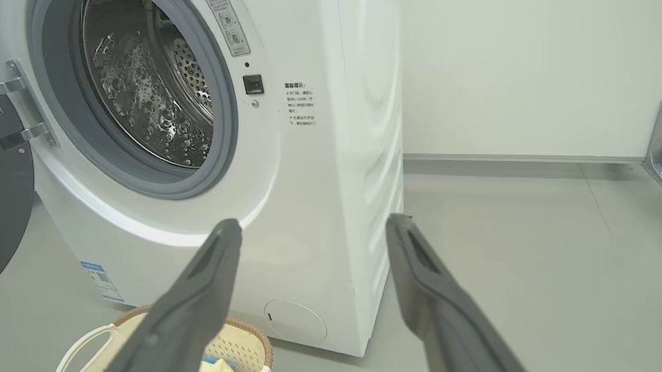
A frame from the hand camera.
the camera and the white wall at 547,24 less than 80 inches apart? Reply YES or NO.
YES.
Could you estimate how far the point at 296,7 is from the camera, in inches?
Maybe 12.9 inches.
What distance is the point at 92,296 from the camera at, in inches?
The camera is 32.1 inches from the point at 92,296.
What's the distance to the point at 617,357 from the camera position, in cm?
It's 56.4 centimetres away.
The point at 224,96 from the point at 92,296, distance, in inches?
I'd say 26.9 inches.
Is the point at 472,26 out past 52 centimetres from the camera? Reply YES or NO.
YES.
